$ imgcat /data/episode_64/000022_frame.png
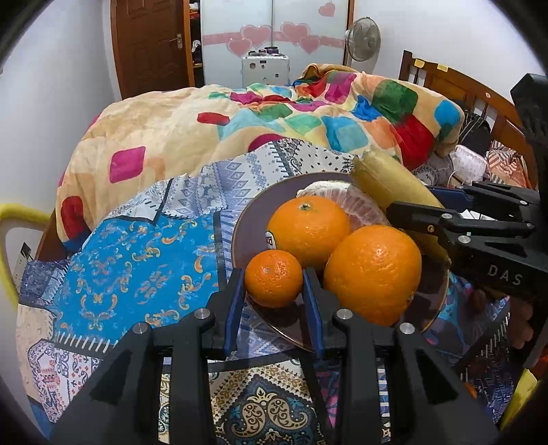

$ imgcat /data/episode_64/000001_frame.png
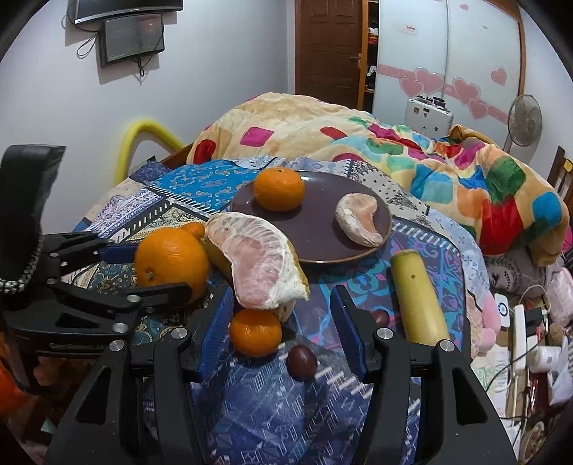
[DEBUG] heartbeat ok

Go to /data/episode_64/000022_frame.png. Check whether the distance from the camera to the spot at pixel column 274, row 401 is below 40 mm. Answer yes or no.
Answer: No
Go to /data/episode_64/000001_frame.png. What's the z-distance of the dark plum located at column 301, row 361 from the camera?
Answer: 135 mm
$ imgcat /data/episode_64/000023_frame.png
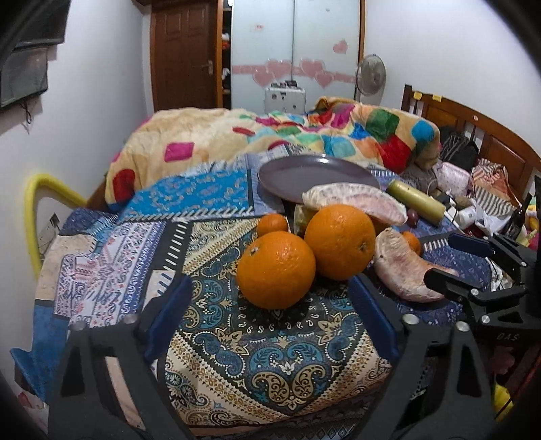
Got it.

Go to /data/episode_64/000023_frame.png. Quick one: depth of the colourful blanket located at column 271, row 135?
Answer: 548 mm
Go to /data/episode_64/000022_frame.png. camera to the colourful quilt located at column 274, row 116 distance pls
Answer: 504 mm
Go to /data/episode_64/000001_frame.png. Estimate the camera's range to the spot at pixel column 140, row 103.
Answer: 930 mm
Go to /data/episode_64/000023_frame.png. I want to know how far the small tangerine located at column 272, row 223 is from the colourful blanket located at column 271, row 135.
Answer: 410 mm
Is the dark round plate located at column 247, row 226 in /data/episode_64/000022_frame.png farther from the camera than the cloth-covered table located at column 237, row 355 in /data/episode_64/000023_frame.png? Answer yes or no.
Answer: Yes
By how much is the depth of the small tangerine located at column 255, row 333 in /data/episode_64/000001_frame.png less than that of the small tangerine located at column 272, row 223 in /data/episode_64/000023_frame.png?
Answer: 80 mm
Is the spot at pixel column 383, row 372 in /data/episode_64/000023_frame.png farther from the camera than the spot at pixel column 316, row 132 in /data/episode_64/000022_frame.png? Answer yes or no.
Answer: No
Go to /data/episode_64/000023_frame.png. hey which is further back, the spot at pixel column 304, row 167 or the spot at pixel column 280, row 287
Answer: The spot at pixel column 304, row 167
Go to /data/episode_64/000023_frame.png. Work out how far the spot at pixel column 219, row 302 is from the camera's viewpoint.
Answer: 163 mm
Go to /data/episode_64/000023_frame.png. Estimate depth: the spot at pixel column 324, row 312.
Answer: 152 mm
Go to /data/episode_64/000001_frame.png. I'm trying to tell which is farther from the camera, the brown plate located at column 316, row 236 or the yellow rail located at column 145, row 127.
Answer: The yellow rail
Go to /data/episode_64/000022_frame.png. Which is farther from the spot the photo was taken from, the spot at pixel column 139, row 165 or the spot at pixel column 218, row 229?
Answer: The spot at pixel column 139, row 165
